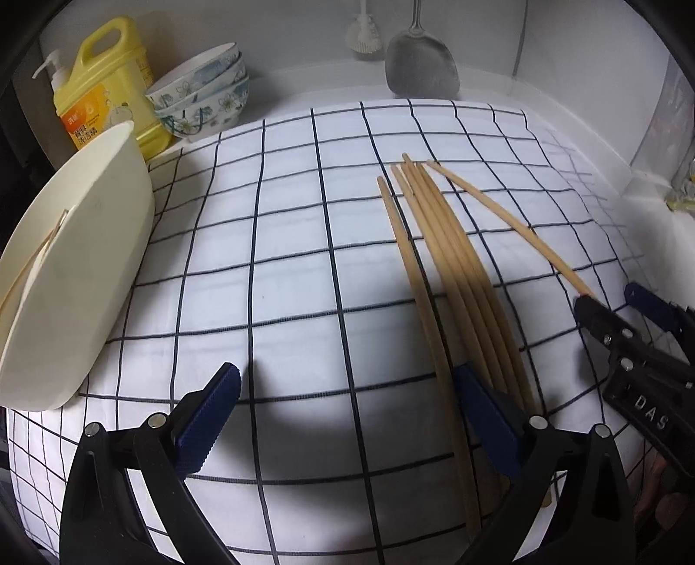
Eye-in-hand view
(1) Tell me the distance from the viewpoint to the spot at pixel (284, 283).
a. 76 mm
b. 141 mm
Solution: b
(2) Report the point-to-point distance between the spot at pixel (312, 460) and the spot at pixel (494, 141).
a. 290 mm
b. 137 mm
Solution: a
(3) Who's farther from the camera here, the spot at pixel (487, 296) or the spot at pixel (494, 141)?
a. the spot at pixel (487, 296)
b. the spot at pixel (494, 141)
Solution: b
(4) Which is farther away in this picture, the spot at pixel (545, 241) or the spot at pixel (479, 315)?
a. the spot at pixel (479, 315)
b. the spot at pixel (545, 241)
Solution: b
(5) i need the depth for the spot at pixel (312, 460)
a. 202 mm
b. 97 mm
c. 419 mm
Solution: b
